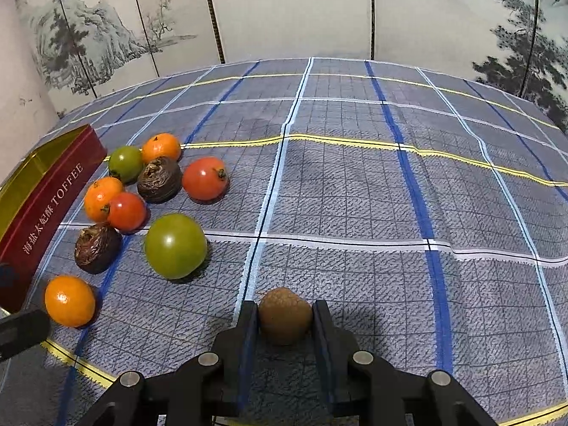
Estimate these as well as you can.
The real-world width of the small brown fruit is close to 2.3 centimetres.
